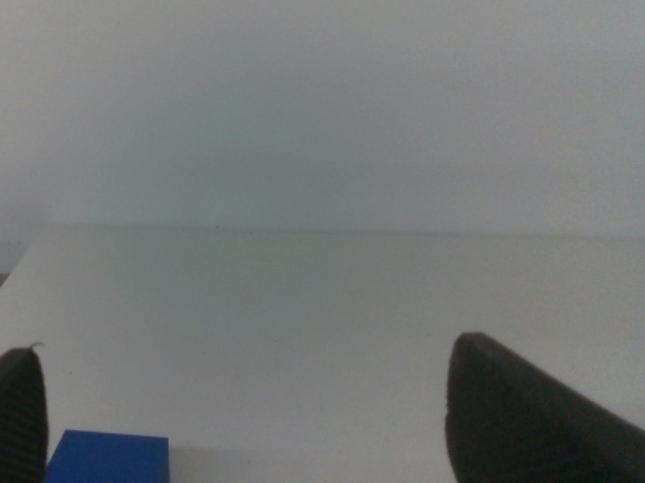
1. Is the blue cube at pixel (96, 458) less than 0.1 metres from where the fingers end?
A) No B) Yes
A)
